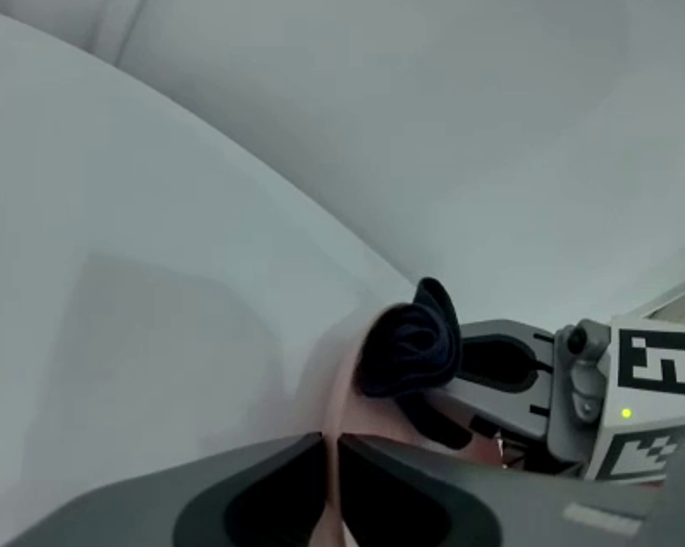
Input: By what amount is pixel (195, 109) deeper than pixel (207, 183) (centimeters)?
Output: 6.1
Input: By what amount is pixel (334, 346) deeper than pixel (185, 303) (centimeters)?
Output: 8.2
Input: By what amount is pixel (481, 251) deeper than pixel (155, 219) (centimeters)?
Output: 33.3
